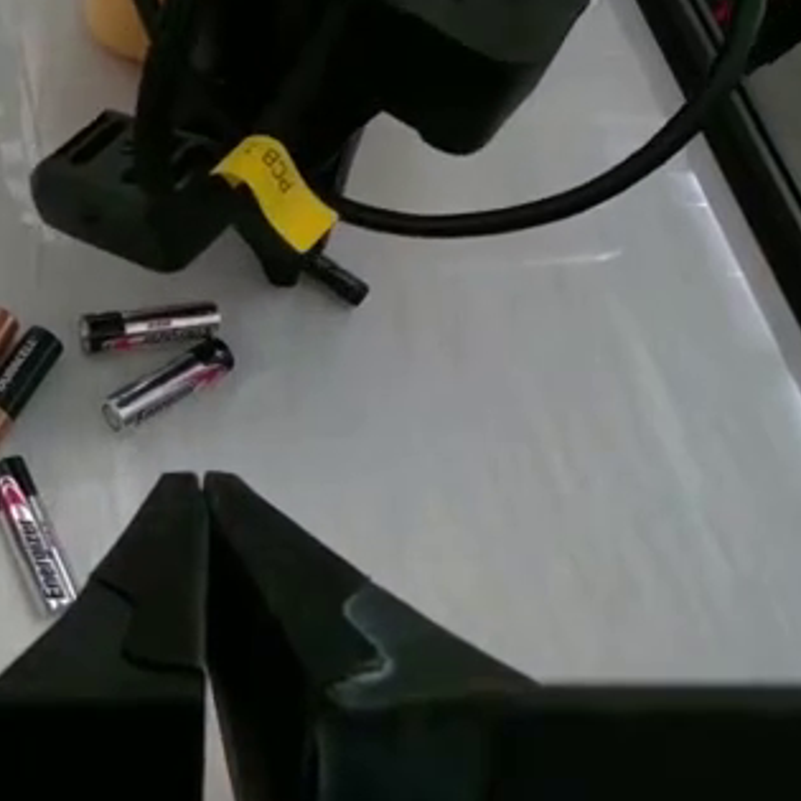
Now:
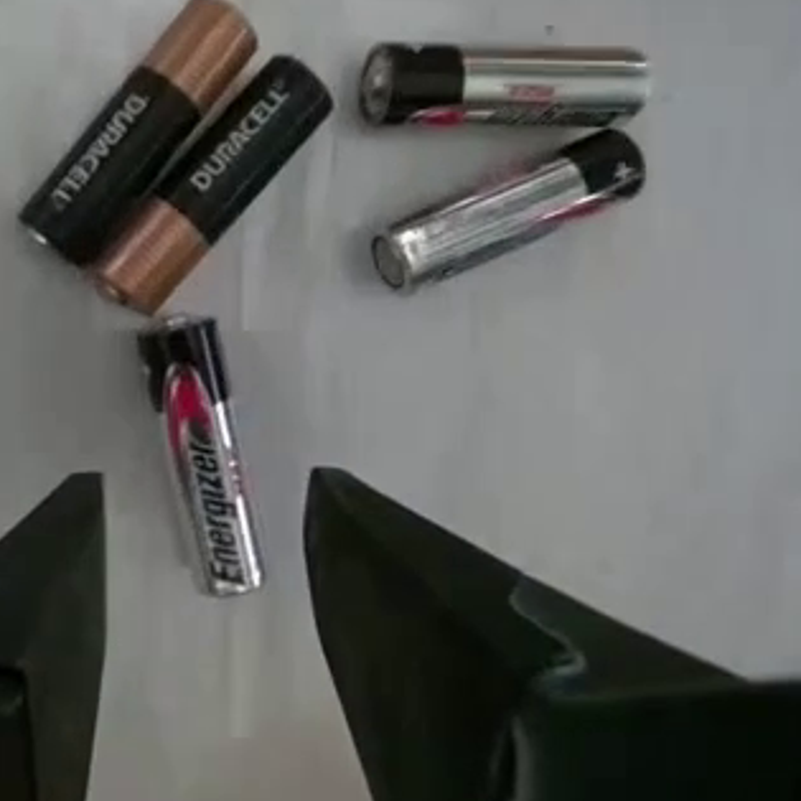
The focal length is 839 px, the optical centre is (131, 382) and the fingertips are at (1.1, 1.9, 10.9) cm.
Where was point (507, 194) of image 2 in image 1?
[161, 372]
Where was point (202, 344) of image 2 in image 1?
[17, 468]
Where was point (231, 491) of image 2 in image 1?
[46, 544]
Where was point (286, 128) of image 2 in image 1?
[40, 358]
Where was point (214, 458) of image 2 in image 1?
[33, 526]
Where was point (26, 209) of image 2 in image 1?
out of view
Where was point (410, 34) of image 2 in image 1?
[98, 311]
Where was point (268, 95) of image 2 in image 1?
[27, 343]
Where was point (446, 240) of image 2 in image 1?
[136, 400]
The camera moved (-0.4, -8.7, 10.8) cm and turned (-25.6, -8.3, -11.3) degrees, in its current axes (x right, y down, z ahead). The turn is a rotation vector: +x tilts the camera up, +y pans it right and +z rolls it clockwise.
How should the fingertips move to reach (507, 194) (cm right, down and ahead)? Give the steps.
Same point in image 1: (161, 372)
Lens distortion: small
Corrected for the turn = (161, 372) rotated by (25.6, 8.3, 11.3) degrees = (338, -13)
Parallax in y = -13 - 194 = -207 px
Pixels from centre = -13 - 382 = -395 px
Depth = (focal length · move down - pixels from centre · move ahead) / parallax = (839 · (-8.7) - (-395) · 10.8) / (-207) = (-7299.3 - (-4266)) / (-207) = -3033.3 / (-207) = 14.7 cm
Right of the camera = (x - centre x) · depth / focal length = (507 - 131) · 14.7 / 839 = 6.6 cm
Down from the camera = (y - centre y) · depth / focal length = (194 - 382) · 14.7 / 839 = -3.3 cm
Offset = (right, down, depth) - fingertips = (6.6, -3.3, 14.7) - (1.1, 1.9, 10.9) = (5.5, -5.2, 3.8) cm
Between the fingers? no
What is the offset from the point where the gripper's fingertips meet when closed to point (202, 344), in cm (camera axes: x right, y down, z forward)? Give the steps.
Same point in image 1: (17, 468)
Lens distortion: small
Corrected for the turn = (17, 468) rotated by (25.6, 8.3, 11.3) degrees = (161, 70)
Parallax in y = 70 - 344 = -274 px
Pixels from centre = 70 - 382 = -312 px
Depth = (focal length · move down - pixels from centre · move ahead) / parallax = (839 · (-8.7) - (-312) · 10.8) / (-274) = (-7299.3 - (-3369.6)) / (-274) = -3929.7 / (-274) = 14.3 cm
Right of the camera = (x - centre x) · depth / focal length = (202 - 131) · 14.3 / 839 = 1.2 cm
Down from the camera = (y - centre y) · depth / focal length = (344 - 382) · 14.3 / 839 = -0.6 cm
Offset = (right, down, depth) - fingertips = (1.2, -0.6, 14.3) - (1.1, 1.9, 10.9) = (0.1, -2.5, 3.4) cm
Between the fingers? no
